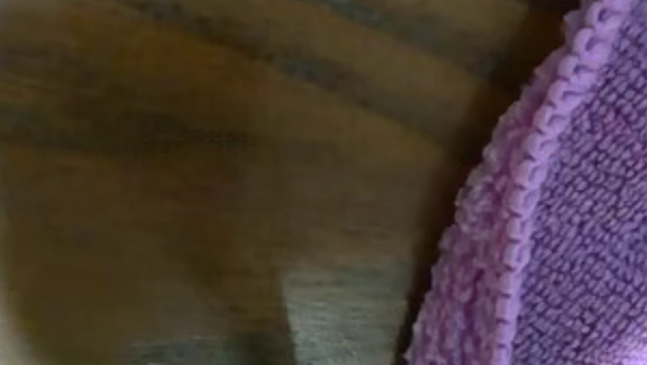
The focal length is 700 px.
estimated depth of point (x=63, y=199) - 2.9 in
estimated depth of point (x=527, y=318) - 3.3 in
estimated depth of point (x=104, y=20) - 2.6 in
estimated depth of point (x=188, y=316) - 3.3 in
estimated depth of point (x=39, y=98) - 2.7 in
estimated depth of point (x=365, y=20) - 2.8 in
